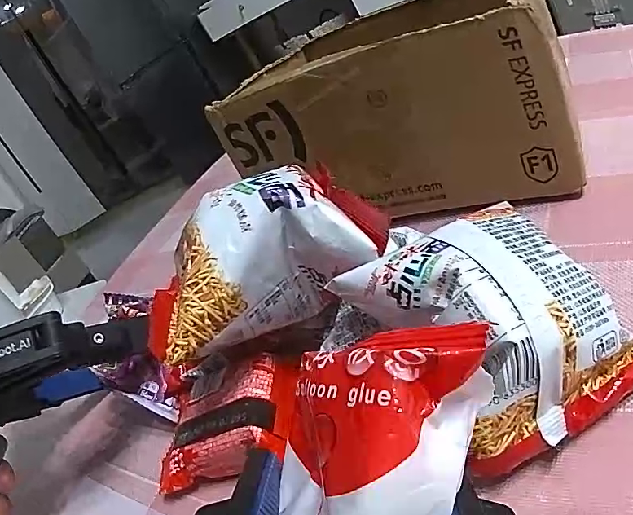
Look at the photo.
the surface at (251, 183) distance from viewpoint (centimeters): 17.4
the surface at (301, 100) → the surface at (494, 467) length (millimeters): 199
